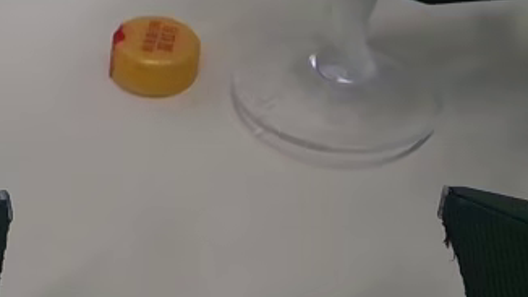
From the viewpoint of this photo, the small yellow cap is 20.4 centimeters away.
The small yellow cap measures 2.8 centimeters across.
